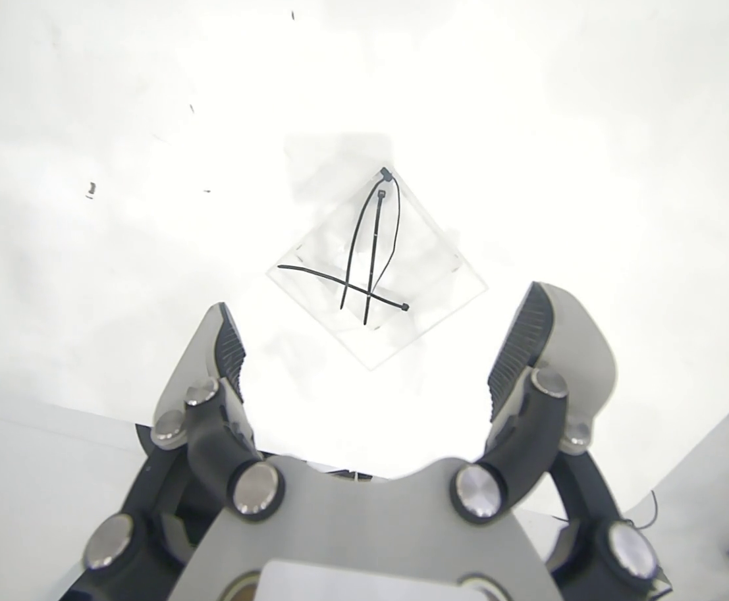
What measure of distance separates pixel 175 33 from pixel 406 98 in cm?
13.1

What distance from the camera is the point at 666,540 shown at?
1439mm

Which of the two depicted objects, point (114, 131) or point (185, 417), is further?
point (114, 131)

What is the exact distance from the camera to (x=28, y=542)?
168.3 centimetres

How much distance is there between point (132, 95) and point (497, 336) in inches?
11.32

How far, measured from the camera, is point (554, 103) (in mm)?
156

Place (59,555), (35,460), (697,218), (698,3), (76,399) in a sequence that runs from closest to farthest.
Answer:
(698,3) < (697,218) < (76,399) < (35,460) < (59,555)

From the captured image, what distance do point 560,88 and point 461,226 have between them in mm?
90

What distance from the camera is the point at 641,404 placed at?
0.804 feet

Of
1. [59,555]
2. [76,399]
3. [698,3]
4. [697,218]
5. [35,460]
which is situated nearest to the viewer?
[698,3]

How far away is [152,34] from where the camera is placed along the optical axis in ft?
0.505

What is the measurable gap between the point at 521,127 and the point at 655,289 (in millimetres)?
151

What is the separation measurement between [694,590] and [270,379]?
9.157ft

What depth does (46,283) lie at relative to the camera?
0.226 m

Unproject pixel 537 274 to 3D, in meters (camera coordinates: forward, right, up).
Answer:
(0.202, 0.122, 0.019)

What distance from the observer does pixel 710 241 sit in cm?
18.4

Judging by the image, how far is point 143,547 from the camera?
0.065 meters

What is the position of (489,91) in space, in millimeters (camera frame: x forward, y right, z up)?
(156, 71, 118)

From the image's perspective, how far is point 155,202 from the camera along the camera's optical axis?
0.196m

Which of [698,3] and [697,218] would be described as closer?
[698,3]

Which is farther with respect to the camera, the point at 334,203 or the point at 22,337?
the point at 22,337

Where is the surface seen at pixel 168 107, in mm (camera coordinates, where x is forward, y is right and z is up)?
(170, -116, 115)

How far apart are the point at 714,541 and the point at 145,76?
255.6 cm
